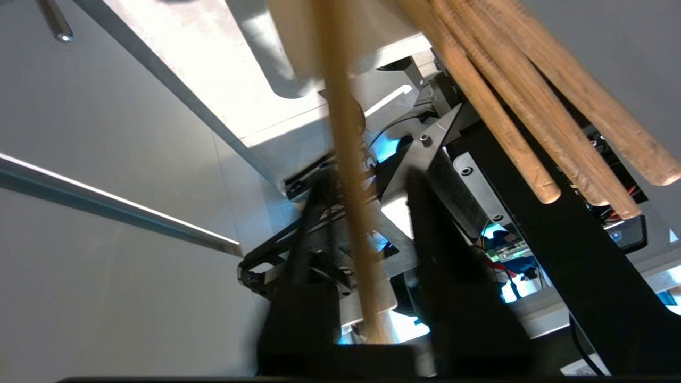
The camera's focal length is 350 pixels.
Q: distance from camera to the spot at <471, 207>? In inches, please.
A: 14.4 inches
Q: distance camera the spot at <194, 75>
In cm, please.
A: 83.6 centimetres
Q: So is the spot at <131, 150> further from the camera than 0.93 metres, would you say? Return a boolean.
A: False
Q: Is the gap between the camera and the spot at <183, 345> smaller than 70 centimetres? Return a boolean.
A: True
